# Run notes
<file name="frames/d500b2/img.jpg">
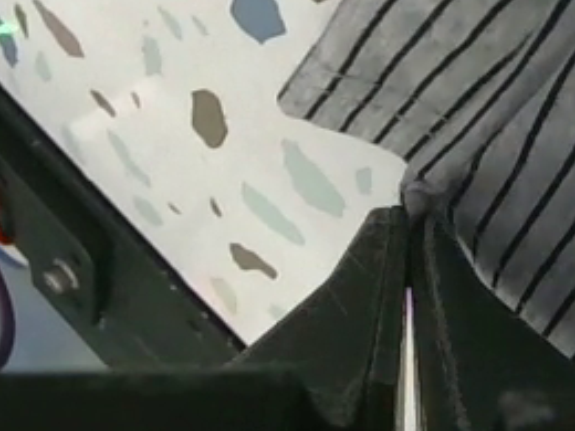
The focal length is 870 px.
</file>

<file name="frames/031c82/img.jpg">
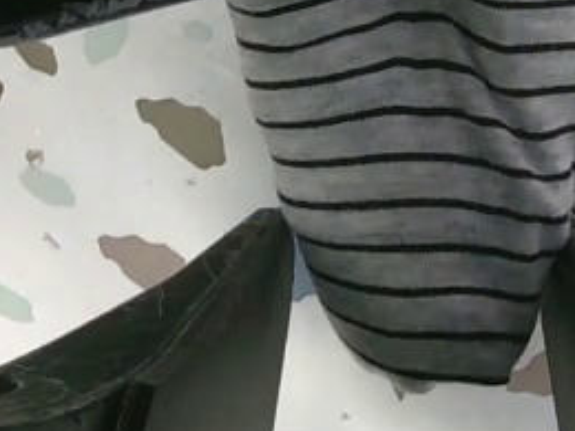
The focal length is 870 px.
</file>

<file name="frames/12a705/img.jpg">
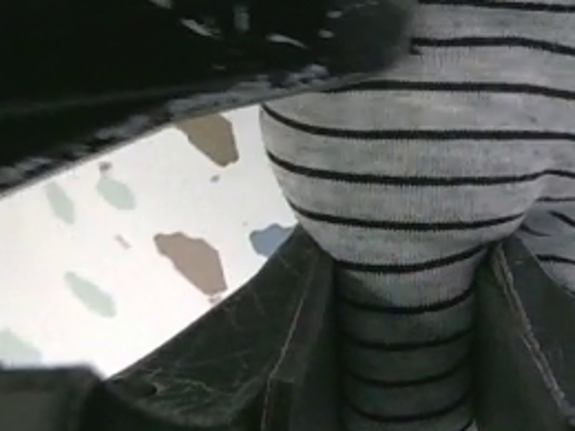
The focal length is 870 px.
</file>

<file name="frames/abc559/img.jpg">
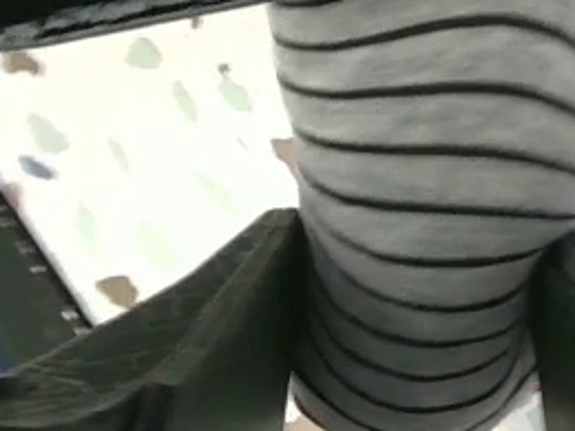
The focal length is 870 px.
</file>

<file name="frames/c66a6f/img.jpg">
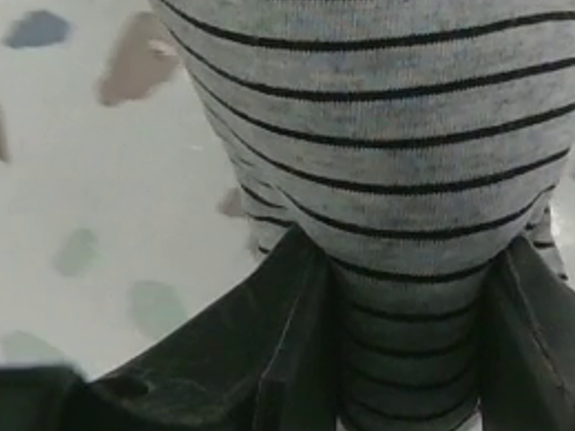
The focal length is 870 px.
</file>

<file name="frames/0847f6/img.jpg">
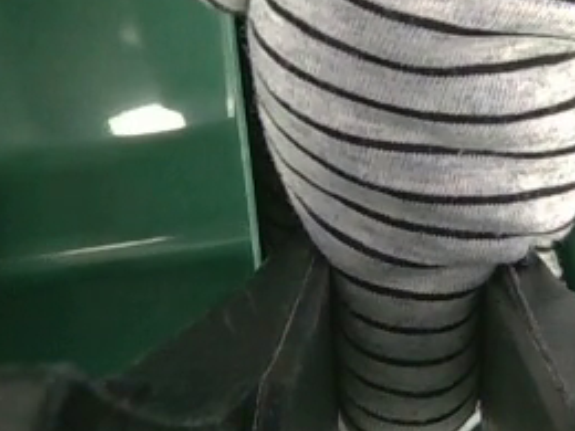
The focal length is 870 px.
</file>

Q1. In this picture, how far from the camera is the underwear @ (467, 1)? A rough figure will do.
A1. About 4 in from the camera.

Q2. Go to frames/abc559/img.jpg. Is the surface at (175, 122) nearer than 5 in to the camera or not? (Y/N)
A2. N

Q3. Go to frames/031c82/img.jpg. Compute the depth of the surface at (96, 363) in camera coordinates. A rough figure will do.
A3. 3 in or so.

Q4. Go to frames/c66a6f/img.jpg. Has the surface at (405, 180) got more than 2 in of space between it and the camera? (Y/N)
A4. Y

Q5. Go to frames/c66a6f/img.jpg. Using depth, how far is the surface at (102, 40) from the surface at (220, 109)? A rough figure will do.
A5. Estimated: 2 in.

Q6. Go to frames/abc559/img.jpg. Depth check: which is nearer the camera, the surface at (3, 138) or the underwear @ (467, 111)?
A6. It looks like the underwear @ (467, 111) is nearer.

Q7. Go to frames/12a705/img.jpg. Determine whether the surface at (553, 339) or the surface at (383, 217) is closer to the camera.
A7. The surface at (553, 339) is nearer.

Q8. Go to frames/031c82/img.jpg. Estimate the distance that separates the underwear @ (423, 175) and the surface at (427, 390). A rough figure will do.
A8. It comes to 3 in.

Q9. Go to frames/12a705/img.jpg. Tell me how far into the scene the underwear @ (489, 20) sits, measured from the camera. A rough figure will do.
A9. Maybe 4 in.

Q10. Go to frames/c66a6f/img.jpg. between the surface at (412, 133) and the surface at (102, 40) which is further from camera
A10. The surface at (102, 40) is the farther one.

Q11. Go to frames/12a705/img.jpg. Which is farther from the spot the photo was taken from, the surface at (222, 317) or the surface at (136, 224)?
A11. Probably the surface at (136, 224).

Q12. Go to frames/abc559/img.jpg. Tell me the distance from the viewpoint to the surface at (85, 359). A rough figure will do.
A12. I'd say 4 in.

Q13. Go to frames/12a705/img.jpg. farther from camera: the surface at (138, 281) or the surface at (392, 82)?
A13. That would be the surface at (138, 281).

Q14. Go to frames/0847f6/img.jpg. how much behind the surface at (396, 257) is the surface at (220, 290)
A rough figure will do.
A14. It's 3 in deeper.

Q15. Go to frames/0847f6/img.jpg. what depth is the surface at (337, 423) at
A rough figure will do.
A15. About 5 in.

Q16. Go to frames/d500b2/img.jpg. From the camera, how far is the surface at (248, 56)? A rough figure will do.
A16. It's roughly 7 in from the lens.

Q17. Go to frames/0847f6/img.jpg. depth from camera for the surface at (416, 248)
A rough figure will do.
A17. Estimated at 4 in.

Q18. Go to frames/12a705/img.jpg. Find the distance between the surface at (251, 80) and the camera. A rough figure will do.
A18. Around 4 in.

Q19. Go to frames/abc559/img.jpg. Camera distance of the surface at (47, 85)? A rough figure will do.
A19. Approximately 10 in.

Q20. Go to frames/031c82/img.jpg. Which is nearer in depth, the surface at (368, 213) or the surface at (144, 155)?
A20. That would be the surface at (368, 213).

